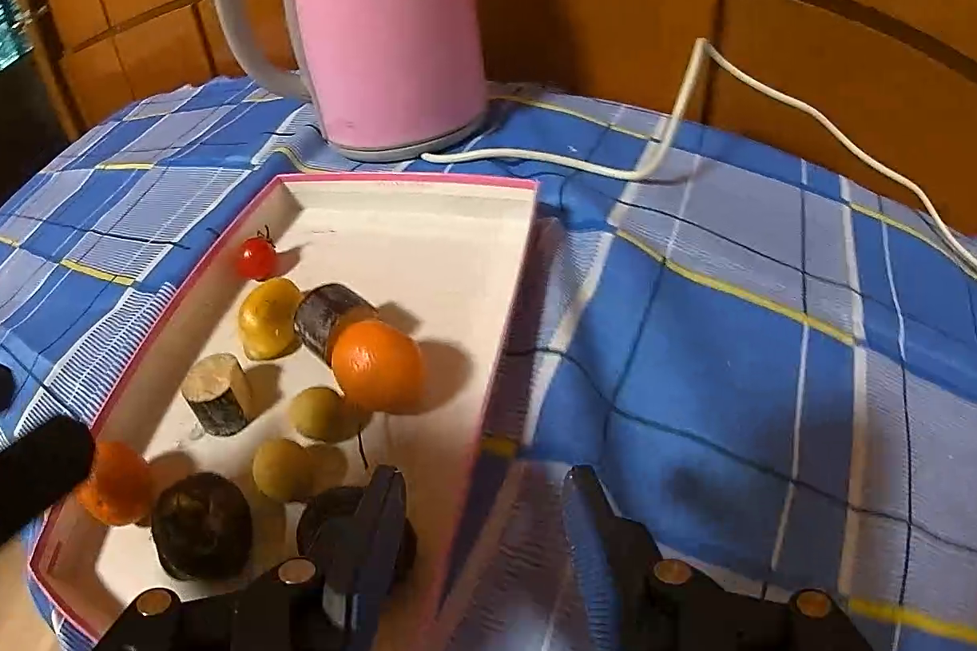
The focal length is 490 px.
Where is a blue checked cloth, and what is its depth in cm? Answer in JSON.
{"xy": [771, 363], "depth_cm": 22.8}
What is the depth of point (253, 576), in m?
0.169
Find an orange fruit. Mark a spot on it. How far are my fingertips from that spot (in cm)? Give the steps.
Where the fingertips would meet: at (487, 482), depth ≈ 12.9 cm
Orange fruit: at (375, 363), depth ≈ 19.2 cm
Ahead = object depth - fingertip depth = 19.2 - 12.9 = 6.3 cm
Right of the fingertips ≈ -4.4 cm
Down from the fingertips ≈ -3.0 cm
Straight-line distance = √(ahead² + right² + down²) = √(6.3² + (-4.4)² + (-3.0)²) = 8.2 cm
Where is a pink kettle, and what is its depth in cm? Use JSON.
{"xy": [380, 10], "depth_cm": 27.1}
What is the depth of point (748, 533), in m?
0.174
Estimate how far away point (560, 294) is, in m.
0.245
